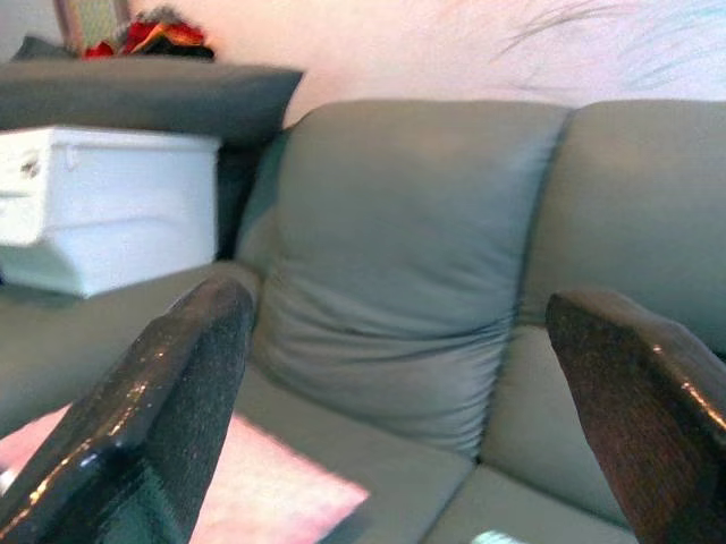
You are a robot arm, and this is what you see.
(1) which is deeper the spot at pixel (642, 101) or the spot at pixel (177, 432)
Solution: spot at pixel (642, 101)
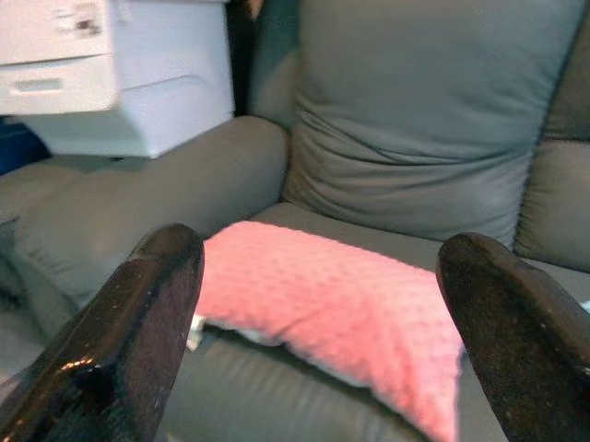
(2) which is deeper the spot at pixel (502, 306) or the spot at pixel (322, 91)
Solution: spot at pixel (322, 91)
